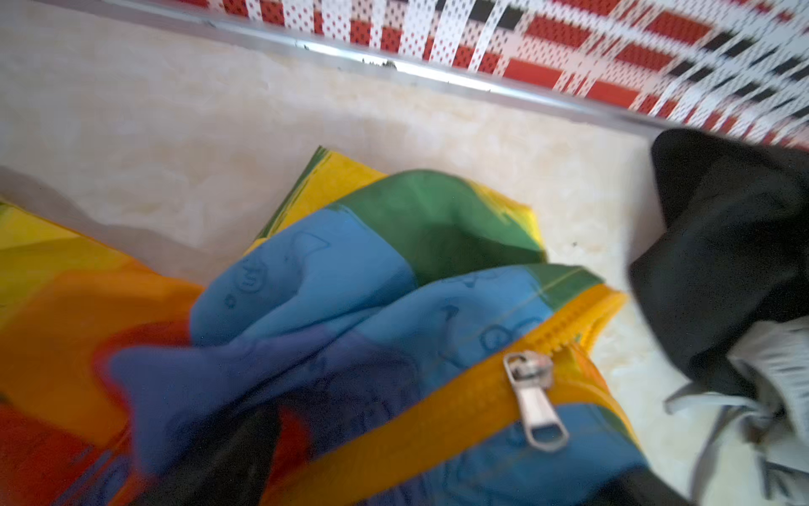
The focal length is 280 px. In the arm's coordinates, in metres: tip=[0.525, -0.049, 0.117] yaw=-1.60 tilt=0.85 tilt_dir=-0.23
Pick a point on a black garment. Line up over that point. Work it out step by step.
Black garment: pixel (720, 275)
Where the gripper would land: (373, 390)
Gap right in the picture: about 0.292 m
Gap up in the picture: about 0.080 m
Picture right, in the arm's axes = (cos(yaw), sin(yaw)) = (cos(-1.60), sin(-1.60)) = (-0.029, -1.000)
Picture up, in the arm's axes = (-sin(yaw), cos(yaw)) = (1.000, -0.029)
Move = gap right * picture right + gap up * picture up = 0.292 * (-0.029, -1.000) + 0.080 * (1.000, -0.029) = (0.072, -0.294) m
New position = tip + move = (0.525, -0.049) + (0.072, -0.294) = (0.597, -0.343) m
Distance to move = sqrt(0.072^2 + (-0.294)^2) = 0.303 m
Lined up before the move (within 0.02 m)? 0.303 >= 0.02, so no
